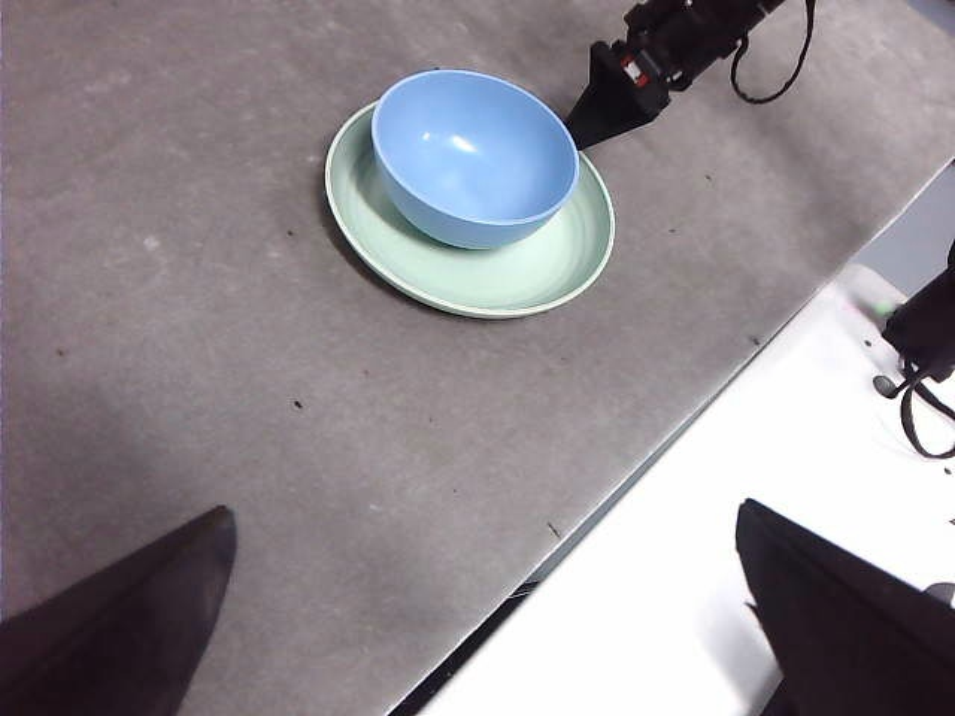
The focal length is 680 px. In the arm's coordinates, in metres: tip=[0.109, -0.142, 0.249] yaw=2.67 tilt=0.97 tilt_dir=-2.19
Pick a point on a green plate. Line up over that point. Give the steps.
Green plate: pixel (534, 275)
Spot straight below the gripper: (381, 704)
Gap right in the image ≈ 0.080 m
Gap up in the image ≈ 0.264 m
Image right, in the arm's axes = (cos(yaw), sin(yaw)) = (cos(2.67), sin(2.67)) = (-0.891, 0.454)
Image up, in the arm's axes = (-sin(yaw), cos(yaw)) = (-0.454, -0.891)
Move = gap right × image right + gap up × image up = 0.080 × (-0.891, 0.454) + 0.264 × (-0.454, -0.891) = (-0.191, -0.199) m
Goal = tip + move = (0.109, -0.142) + (-0.191, -0.199) = (-0.082, -0.341) m
Distance to move = √((-0.191)² + (-0.199)²) = 0.276 m
Lined up to begin with (within 0.02 m)? 0.276 ≥ 0.02, so no
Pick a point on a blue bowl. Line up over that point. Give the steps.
Blue bowl: pixel (479, 164)
Spot straight below the gripper: (381, 704)
Gap right in the image ≈ 0.038 m
Gap up in the image ≈ 0.354 m
Image right, in the arm's axes = (cos(yaw), sin(yaw)) = (cos(2.67), sin(2.67)) = (-0.891, 0.454)
Image up, in the arm's axes = (-sin(yaw), cos(yaw)) = (-0.454, -0.891)
Move = gap right × image right + gap up × image up = 0.038 × (-0.891, 0.454) + 0.354 × (-0.454, -0.891) = (-0.195, -0.298) m
Goal = tip + move = (0.109, -0.142) + (-0.195, -0.298) = (-0.086, -0.440) m
Distance to move = √((-0.195)² + (-0.298)²) = 0.356 m
Lined up to begin with (within 0.02 m)? 0.356 ≥ 0.02, so no
